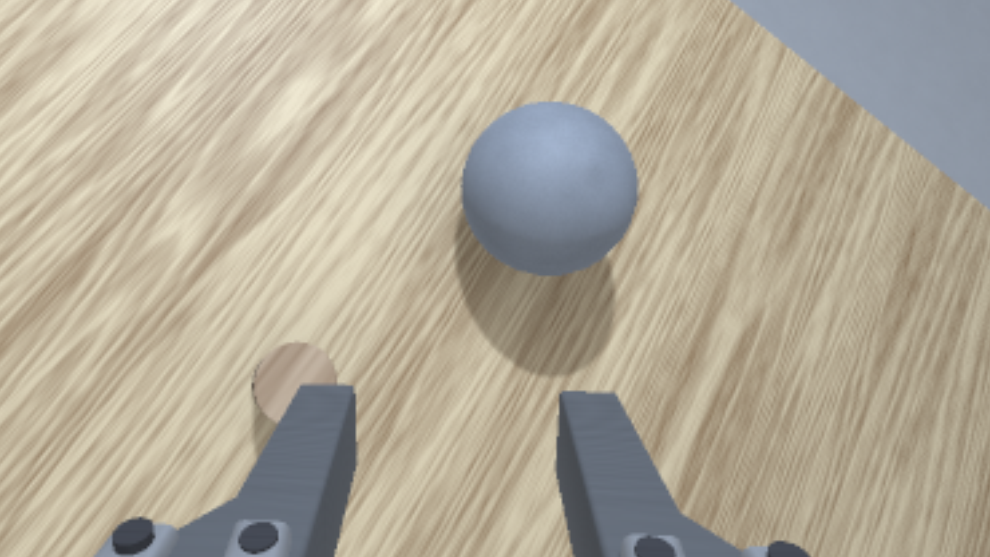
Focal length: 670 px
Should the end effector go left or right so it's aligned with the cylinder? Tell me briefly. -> Left, judging by the image.
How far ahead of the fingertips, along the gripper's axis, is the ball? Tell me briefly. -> Roughly 0.115 m.
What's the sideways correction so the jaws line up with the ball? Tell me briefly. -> Close to 0.030 m to the right.
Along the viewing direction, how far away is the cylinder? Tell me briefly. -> 0.224 m from the camera.
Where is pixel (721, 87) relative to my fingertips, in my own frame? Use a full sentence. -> Shift 0.132 m to the right, 0.039 m up and 0.243 m forward.
